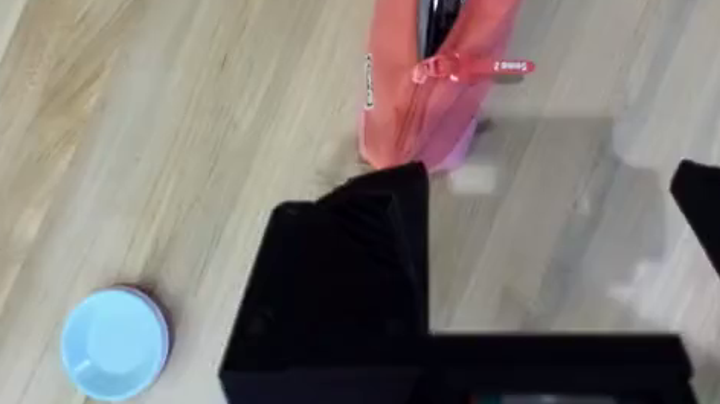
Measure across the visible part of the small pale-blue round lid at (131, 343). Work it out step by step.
Actual span ≈ 8.5 cm
Opposite edges: (60, 343), (171, 343)
Span in the image = 171 - 60 = 111 px
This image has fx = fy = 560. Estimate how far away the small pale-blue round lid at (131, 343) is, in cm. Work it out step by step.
Distance from the camera = focal length · actual span / span in the image = 560 · 8.5 / 111 = 42.9 cm
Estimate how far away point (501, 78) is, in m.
0.41
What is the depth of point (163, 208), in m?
0.42
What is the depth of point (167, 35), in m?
0.43
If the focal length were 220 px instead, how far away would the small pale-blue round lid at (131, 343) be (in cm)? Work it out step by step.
Distance from the camera = focal length · actual span / span in the image = 220 · 8.5 / 111 = 16.8 cm
